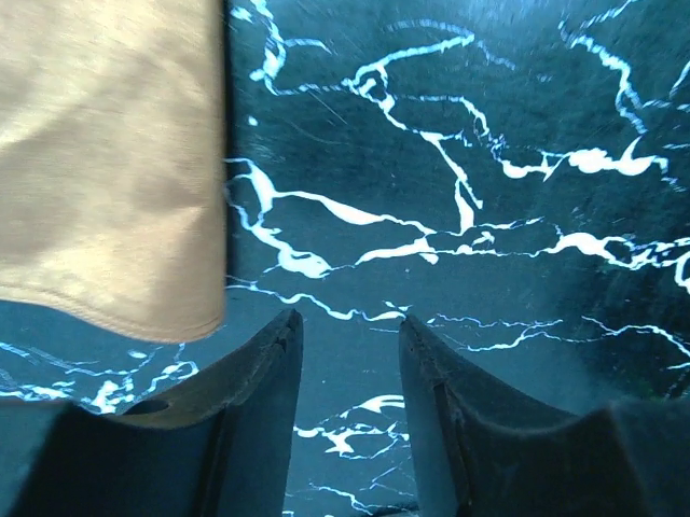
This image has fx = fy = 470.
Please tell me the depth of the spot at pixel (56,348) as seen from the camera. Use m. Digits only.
0.211
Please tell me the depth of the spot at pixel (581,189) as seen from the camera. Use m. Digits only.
0.167
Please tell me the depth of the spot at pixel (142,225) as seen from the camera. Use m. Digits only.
0.176
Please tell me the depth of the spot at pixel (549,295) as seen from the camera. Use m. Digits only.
0.192
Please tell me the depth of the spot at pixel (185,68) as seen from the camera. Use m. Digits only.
0.145
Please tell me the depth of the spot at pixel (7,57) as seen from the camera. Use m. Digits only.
0.146
